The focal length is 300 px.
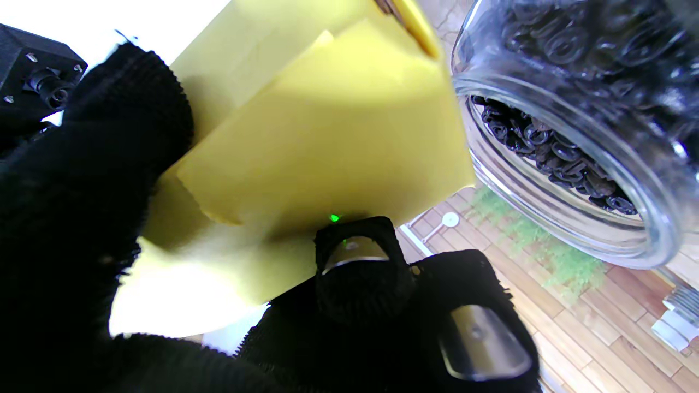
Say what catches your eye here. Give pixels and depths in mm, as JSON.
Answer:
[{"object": "yellow jar", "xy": [328, 125], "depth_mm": 70}]

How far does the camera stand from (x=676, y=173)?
0.071 metres

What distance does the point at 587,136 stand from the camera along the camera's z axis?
7.3cm

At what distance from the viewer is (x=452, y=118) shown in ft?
0.258

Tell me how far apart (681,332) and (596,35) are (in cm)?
60.3

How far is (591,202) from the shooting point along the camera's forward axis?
0.442ft

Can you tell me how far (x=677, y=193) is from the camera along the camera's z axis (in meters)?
0.072

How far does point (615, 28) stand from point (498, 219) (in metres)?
0.547

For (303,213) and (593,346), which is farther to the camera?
(593,346)

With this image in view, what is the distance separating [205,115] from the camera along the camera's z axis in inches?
2.84

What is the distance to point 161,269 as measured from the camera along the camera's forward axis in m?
0.083

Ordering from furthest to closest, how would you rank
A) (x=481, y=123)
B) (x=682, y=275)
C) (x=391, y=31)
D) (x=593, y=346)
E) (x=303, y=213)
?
(x=593, y=346) > (x=682, y=275) > (x=481, y=123) > (x=303, y=213) > (x=391, y=31)

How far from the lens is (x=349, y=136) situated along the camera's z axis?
0.241 ft

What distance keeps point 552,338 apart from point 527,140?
1.604 feet

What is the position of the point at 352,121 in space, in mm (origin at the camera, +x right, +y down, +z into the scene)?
(3, -20, 71)

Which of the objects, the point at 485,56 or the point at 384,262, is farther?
the point at 485,56

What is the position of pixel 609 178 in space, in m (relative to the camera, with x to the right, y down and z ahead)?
(0.105, -0.011, 0.115)
